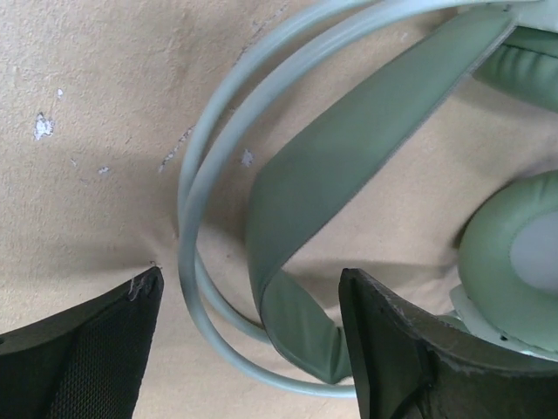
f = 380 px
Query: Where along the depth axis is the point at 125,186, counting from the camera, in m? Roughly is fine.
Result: 0.14 meters from the camera.
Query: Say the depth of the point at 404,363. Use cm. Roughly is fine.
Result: Somewhere near 8 centimeters.
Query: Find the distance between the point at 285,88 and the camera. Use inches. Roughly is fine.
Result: That's 5 inches.
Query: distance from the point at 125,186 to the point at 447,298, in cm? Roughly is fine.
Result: My estimate is 21 centimeters.
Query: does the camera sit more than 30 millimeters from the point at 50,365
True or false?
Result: True
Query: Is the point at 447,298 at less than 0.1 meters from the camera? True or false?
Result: False
